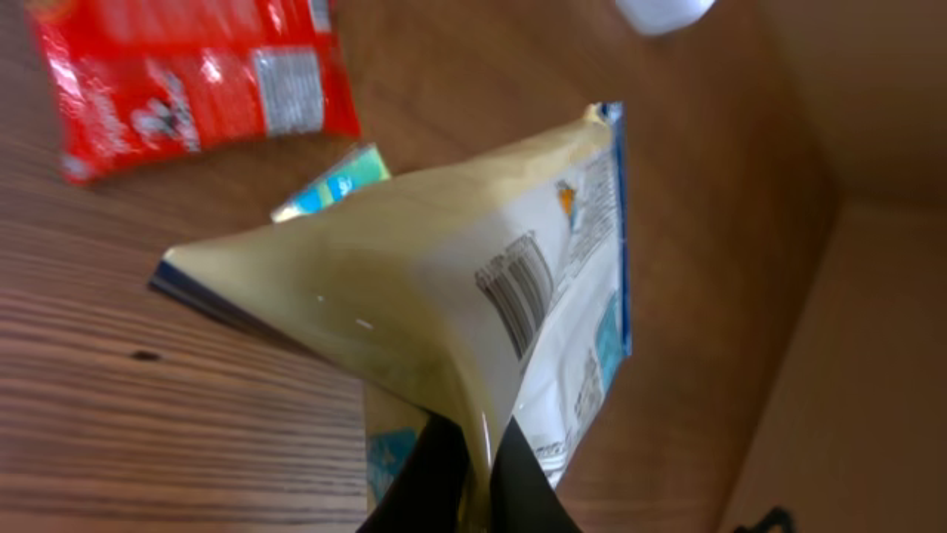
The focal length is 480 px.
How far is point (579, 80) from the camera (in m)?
0.41
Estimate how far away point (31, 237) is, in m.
0.22
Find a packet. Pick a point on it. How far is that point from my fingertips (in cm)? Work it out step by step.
Where the fingertips would meet: pixel (469, 437), depth ≈ 9.5 cm
Packet: pixel (185, 76), depth ≈ 21.1 cm
Ahead = object depth - fingertip depth = 21.1 - 9.5 = 11.6 cm
Right of the fingertips ≈ -12.7 cm
Down from the fingertips ≈ -11.9 cm
Distance = sqrt(ahead^2 + right^2 + down^2) = sqrt(11.6^2 + (-12.7)^2 + (-11.9)^2) = 20.9 cm
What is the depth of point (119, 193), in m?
0.23
